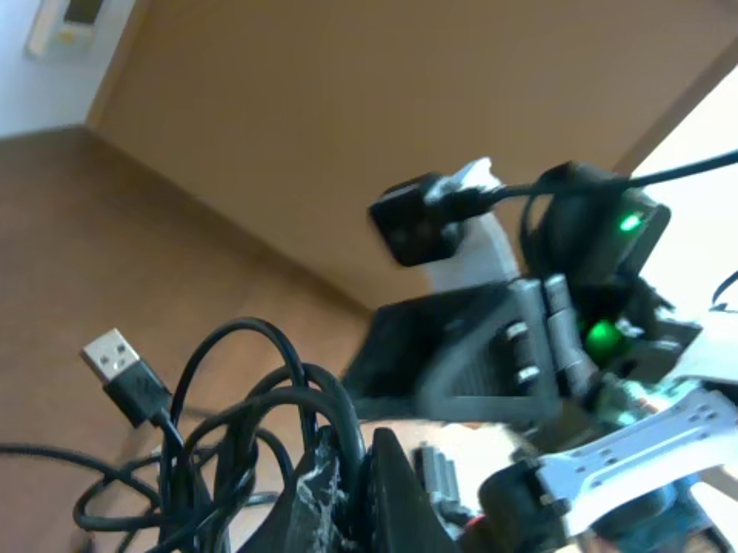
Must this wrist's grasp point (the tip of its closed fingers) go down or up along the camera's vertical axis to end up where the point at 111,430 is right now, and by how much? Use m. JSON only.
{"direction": "down", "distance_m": 0.107}

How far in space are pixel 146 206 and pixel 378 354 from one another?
69.1 cm

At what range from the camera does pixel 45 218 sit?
63.2 cm

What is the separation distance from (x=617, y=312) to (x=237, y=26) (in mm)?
779

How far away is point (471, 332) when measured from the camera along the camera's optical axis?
214 mm

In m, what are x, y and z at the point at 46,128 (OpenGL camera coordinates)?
(-0.529, 0.243, -0.810)

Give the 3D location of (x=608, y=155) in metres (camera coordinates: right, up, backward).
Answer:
(0.416, 0.210, -0.867)

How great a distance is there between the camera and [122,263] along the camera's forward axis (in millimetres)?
656

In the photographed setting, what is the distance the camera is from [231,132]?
0.90 metres

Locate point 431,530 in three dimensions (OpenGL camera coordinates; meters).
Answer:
(0.008, -0.031, -0.060)

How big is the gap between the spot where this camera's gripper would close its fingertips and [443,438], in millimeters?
736

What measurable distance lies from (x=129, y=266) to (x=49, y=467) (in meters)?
0.32

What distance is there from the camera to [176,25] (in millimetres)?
841

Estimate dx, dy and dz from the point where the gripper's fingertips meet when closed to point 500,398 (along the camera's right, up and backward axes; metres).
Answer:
(0.058, -0.019, -0.119)

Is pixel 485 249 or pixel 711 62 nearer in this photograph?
pixel 485 249

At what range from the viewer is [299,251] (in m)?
0.99

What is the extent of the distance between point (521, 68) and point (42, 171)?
0.76 metres

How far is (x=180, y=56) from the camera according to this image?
0.86 meters

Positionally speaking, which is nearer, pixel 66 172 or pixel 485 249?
pixel 485 249

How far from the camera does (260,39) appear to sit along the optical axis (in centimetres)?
83.8

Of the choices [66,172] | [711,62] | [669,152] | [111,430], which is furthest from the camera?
[669,152]

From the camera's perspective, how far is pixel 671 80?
2.657 feet

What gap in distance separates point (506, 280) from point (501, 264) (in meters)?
0.01

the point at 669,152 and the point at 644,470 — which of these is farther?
the point at 669,152

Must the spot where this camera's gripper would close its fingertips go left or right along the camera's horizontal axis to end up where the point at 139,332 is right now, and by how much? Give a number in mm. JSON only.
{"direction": "left", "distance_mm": 264}

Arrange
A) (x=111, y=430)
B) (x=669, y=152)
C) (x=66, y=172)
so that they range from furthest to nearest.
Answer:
(x=669, y=152) > (x=66, y=172) > (x=111, y=430)

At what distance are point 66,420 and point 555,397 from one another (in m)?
0.41
